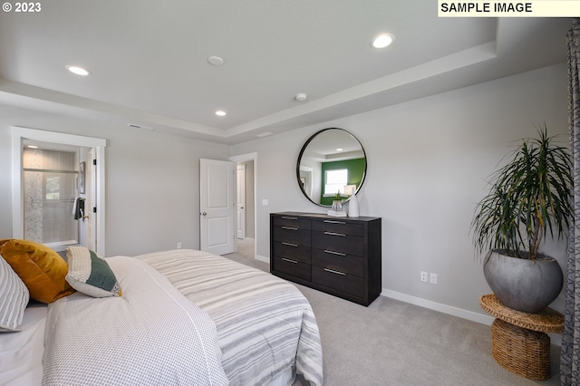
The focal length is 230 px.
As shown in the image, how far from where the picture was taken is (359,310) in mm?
2570

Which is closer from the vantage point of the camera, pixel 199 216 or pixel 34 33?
pixel 34 33

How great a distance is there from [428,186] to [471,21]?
1531mm

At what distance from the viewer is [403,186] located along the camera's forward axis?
280cm

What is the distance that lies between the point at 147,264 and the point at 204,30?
75.5 inches

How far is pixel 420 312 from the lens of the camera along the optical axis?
253cm

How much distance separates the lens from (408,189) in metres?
2.77

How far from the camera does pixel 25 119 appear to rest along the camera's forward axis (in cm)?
295

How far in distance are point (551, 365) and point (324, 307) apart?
5.90 ft

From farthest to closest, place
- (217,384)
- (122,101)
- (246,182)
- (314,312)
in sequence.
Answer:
(246,182) > (122,101) > (314,312) > (217,384)

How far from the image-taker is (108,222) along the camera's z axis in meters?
3.54

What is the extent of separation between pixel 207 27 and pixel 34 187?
224 inches

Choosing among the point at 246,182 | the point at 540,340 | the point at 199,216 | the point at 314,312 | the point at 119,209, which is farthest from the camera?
the point at 246,182

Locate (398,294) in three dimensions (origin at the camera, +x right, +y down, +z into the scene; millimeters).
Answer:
(1325, 1247, 2836)

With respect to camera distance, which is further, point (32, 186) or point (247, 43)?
point (32, 186)

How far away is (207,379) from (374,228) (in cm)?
233

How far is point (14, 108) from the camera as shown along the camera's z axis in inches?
113

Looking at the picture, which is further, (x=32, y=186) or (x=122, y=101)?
(x=32, y=186)

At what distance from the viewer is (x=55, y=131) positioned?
3.14 metres

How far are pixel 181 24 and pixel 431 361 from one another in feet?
10.3

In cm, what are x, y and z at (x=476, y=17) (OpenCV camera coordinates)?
(128, -120, 159)

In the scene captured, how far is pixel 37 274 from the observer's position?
51.1 inches

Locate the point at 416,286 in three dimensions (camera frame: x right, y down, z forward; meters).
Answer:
(1.47, 1.09, 2.70)
